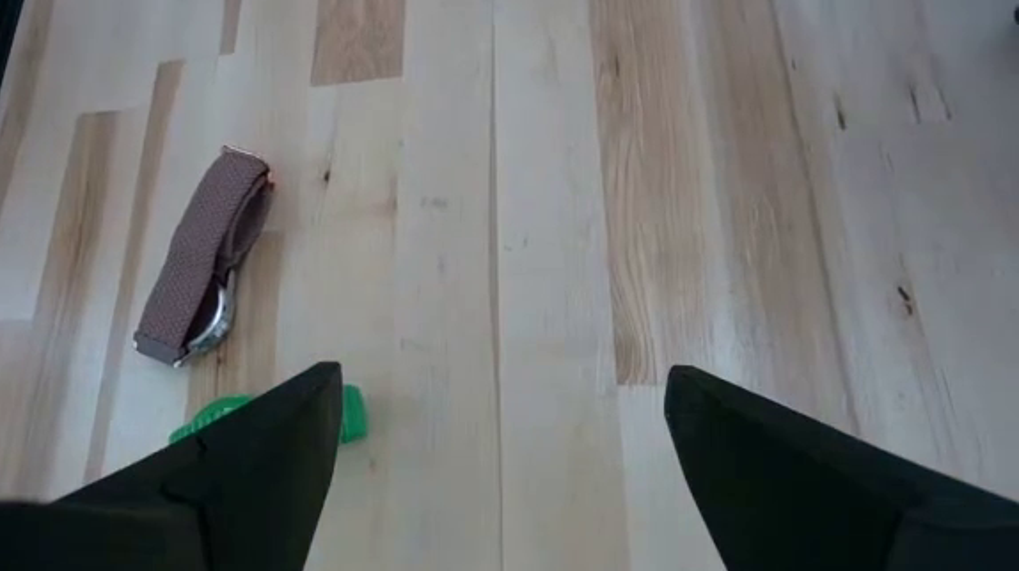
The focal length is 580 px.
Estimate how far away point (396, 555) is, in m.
0.21
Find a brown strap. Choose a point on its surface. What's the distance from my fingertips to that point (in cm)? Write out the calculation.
Where the fingertips would meet: pixel (508, 388), depth ≈ 10.9 cm
Brown strap: pixel (224, 217), depth ≈ 23.8 cm
Ahead = object depth − fingertip depth = 23.8 − 10.9 = 12.9 cm
Right of the fingertips ≈ -10.5 cm
Down from the fingertips ≈ -4.9 cm
Total distance = √(ahead² + right² + down²) = √(12.9² + (-10.5)² + (-4.9)²) = 17.3 cm
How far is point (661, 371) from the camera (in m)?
0.21
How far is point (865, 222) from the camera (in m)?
0.21
